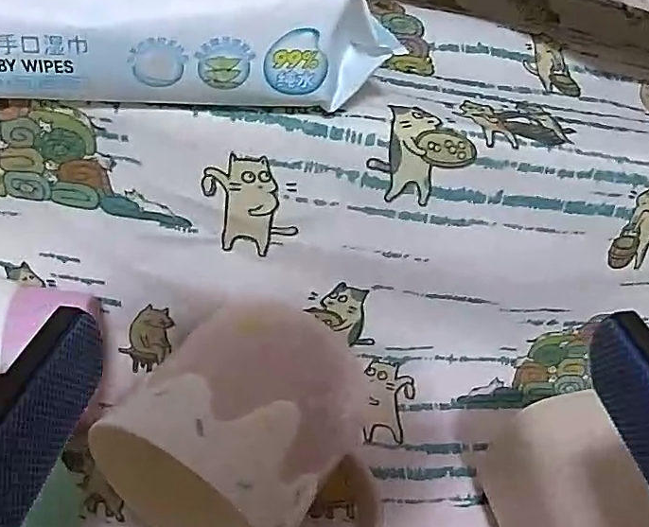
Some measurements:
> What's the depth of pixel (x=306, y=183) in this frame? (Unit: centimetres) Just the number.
23.6
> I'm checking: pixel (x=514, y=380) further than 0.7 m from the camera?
no
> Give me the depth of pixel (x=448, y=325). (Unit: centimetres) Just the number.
30.2
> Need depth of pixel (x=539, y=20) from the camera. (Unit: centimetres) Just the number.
34.4
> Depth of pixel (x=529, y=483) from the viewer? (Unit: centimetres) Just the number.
22.6
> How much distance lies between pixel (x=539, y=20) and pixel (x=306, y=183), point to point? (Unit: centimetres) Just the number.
22.5
